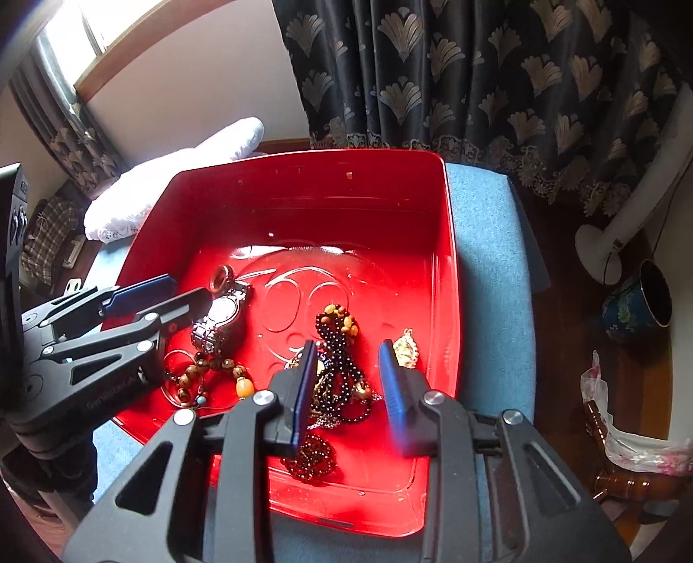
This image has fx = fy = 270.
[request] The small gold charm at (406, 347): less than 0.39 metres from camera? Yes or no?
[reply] yes
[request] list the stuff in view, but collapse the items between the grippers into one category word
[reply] Jewelry
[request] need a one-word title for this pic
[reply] Accessories
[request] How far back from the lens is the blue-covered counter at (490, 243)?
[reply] 0.198 metres
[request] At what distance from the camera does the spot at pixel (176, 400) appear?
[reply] 0.175 metres
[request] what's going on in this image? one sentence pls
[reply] Black gripper jaws reach over a red bin holding beaded strings, a watch and a small gold-colored ornament, set on a blue-covered surface in a room with dark patterned curtains.
